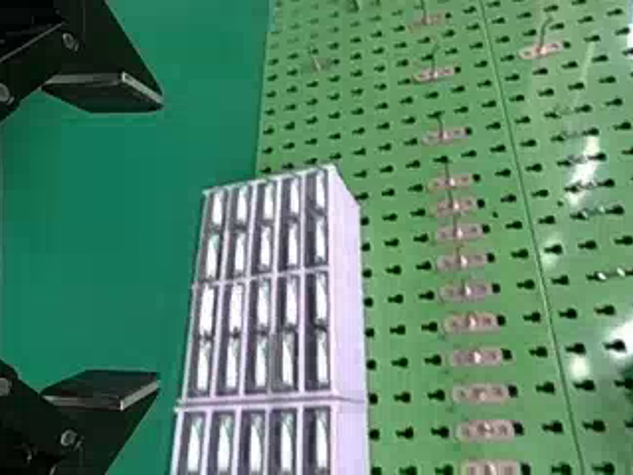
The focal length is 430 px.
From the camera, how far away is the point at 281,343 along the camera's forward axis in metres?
0.558

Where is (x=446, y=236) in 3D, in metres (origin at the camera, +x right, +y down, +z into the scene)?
(0.215, -0.002, 0.690)

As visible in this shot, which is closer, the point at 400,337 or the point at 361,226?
the point at 400,337

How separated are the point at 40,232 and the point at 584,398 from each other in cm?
66.8

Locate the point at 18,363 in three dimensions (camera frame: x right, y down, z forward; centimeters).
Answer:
(-26.4, 11.2, 40.2)

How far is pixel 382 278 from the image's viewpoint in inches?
27.64

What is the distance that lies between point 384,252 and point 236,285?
254mm

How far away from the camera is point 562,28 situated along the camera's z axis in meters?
0.764

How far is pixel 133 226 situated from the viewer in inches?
21.92

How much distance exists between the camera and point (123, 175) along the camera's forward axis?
553mm

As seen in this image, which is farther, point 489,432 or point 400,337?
point 400,337

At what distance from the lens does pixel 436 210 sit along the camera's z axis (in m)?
0.715

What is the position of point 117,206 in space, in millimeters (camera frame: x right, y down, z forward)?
(-237, -37, 537)

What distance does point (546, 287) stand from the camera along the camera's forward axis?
601 millimetres

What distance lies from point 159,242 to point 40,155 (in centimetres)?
18.1

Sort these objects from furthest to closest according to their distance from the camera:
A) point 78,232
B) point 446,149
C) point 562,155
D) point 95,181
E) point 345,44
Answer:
1. point 345,44
2. point 446,149
3. point 562,155
4. point 95,181
5. point 78,232

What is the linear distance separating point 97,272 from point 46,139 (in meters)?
0.147

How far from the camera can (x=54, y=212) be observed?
458mm

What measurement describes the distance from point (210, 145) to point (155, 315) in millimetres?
314

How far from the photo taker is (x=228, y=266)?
0.634m

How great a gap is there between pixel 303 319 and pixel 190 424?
19.6 cm

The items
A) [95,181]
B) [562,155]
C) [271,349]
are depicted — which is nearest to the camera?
[95,181]

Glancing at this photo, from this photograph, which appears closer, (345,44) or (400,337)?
(400,337)
